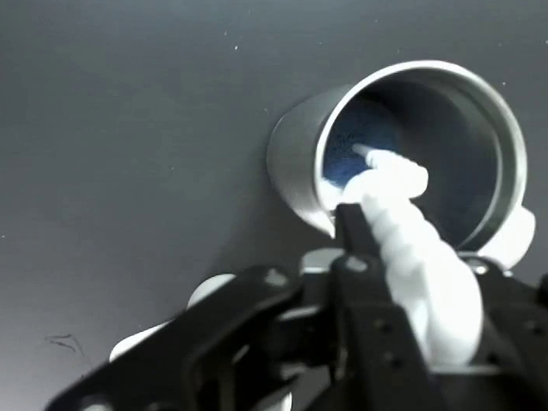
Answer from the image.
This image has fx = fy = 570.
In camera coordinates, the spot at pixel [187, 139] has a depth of 45.2cm.
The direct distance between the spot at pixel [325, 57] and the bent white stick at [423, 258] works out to 33.2cm.
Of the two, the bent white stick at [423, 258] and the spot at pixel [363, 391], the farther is the bent white stick at [423, 258].
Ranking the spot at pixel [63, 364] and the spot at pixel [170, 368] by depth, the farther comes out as the spot at pixel [63, 364].
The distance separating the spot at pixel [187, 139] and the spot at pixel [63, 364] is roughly 22.3cm.
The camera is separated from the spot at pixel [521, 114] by 46.3cm.
